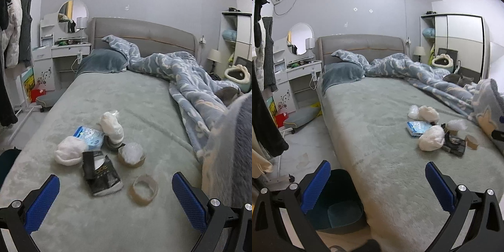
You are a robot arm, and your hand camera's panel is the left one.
1. How far away from the viewer does the rack at 18,126 sit?
100.3 centimetres
2. Identify the one closer to the camera: the blue tissue pack at 90,137 or the white wad at 69,153.
the white wad
3. I'm trying to tell which is farther from the camera, the black wrapper at 102,173 or the rumpled blue duvet at 190,83.
the rumpled blue duvet
4. Estimate the real-world distance between the blue tissue pack at 90,137 and the white wad at 69,153.
9.5 centimetres
5. What distance is the white dressing table at 61,54 from the camera at?
140.4 centimetres
6. Along the viewing direction, how far away is the grey-green bed at 107,235?
14.7 centimetres
